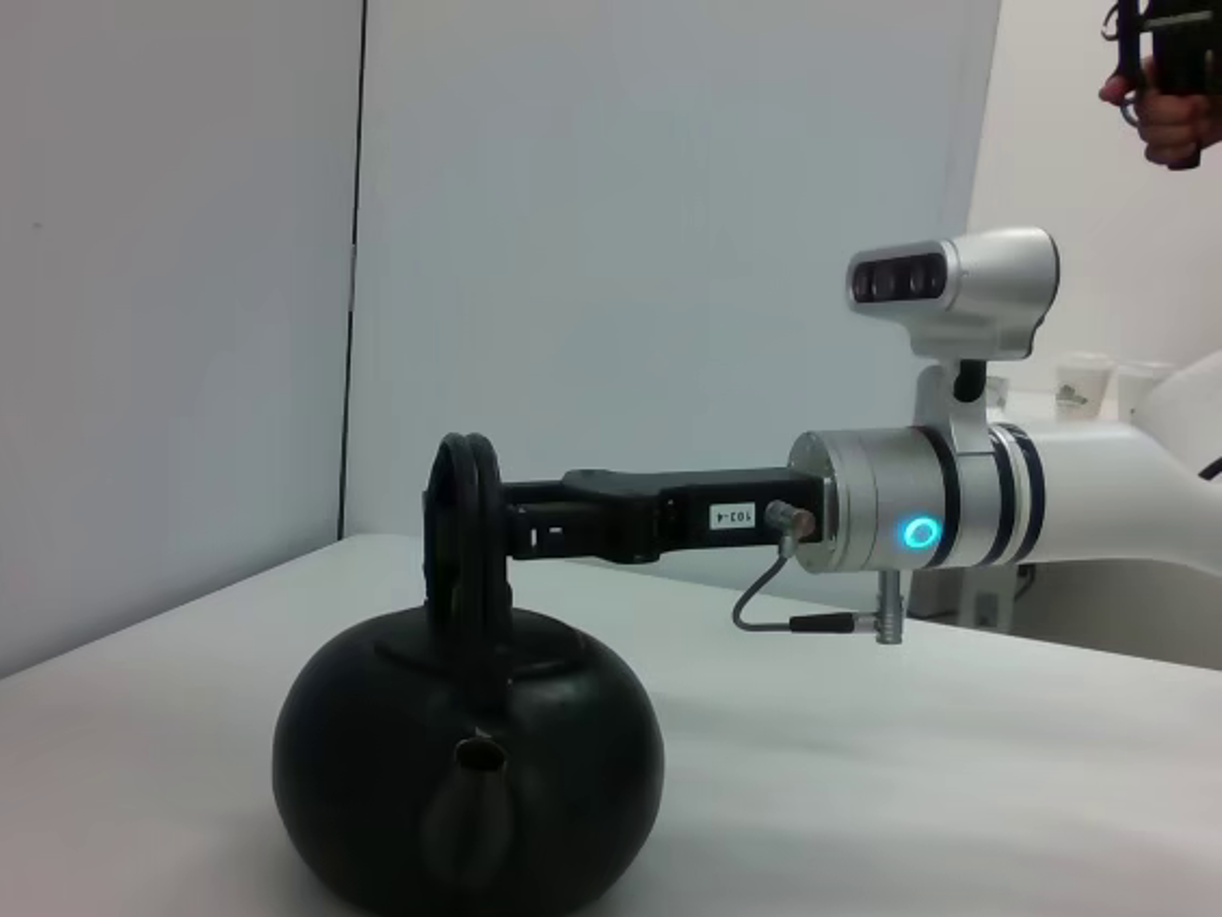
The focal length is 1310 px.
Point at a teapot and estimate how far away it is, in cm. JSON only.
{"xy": [470, 773], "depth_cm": 39.8}
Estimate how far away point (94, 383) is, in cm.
66.9
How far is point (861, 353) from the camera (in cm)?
82.8
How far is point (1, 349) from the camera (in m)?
0.601
